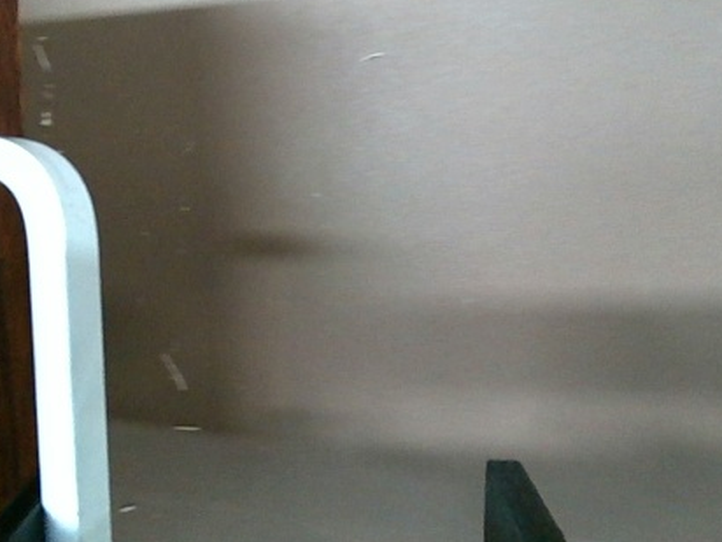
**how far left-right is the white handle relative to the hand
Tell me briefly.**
0.040m to the left, roughly.

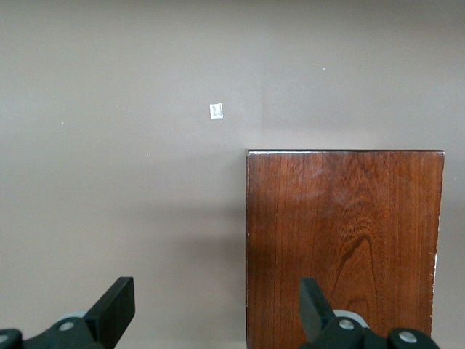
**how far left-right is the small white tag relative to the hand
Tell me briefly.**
0.029m to the left, roughly.

